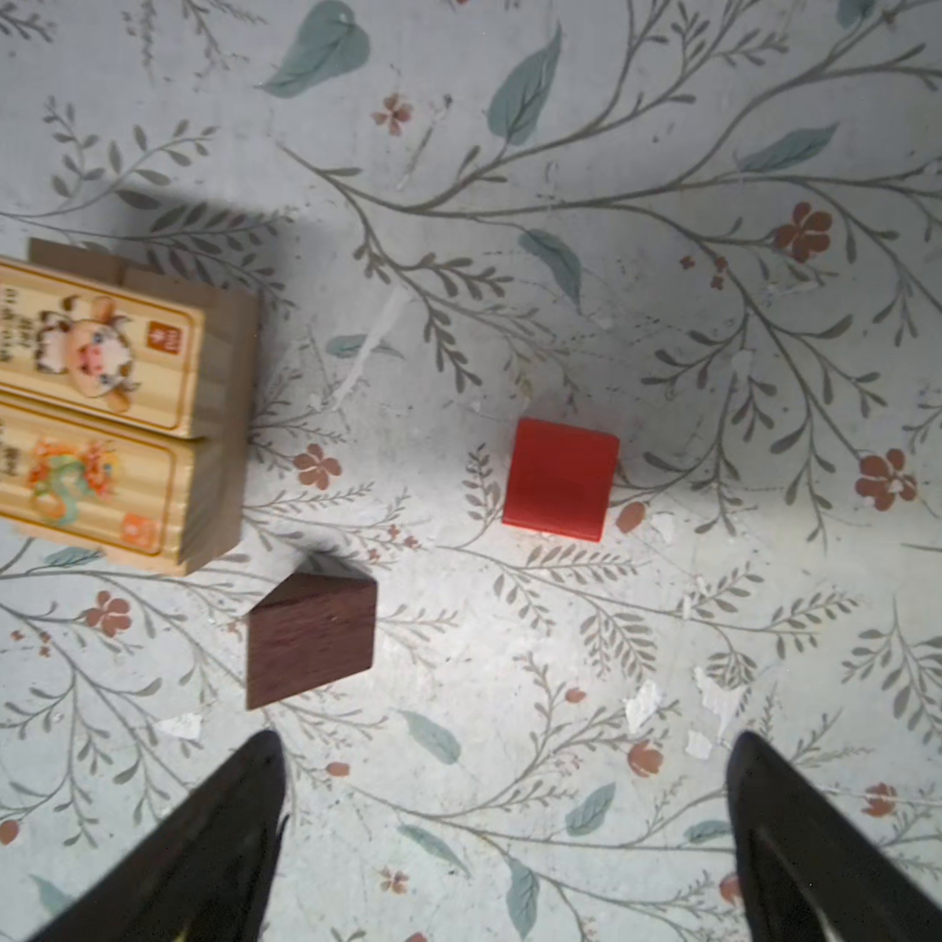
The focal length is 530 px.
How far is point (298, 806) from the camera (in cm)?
18.8
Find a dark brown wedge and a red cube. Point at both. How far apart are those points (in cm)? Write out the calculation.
Dark brown wedge: at (311, 640), depth: about 16.1 cm
Red cube: at (560, 480), depth: about 15.4 cm
Difference across the image: about 8.8 cm
Depth difference = 16.1 - 15.4 = 0.7 cm
Distance = sqrt(difference across the image^2 + depth difference^2) = sqrt(8.8^2 + 0.7^2) = 8.8 cm
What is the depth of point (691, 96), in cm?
15.2
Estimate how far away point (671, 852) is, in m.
0.18
